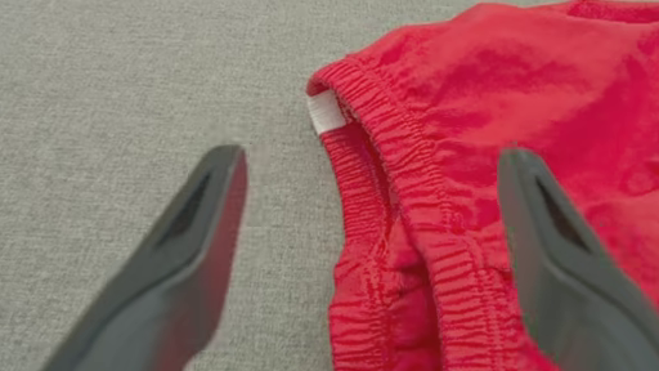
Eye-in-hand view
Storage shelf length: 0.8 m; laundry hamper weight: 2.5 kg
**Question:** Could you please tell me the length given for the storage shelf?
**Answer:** The storage shelf's length is given as 0.8 m.

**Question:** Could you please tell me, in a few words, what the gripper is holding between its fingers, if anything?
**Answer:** Nothing, its fingers are apart

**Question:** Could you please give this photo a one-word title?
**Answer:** Garment

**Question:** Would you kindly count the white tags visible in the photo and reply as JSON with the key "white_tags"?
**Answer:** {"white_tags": 1}

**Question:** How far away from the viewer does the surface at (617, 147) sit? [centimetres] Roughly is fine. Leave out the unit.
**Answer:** 25

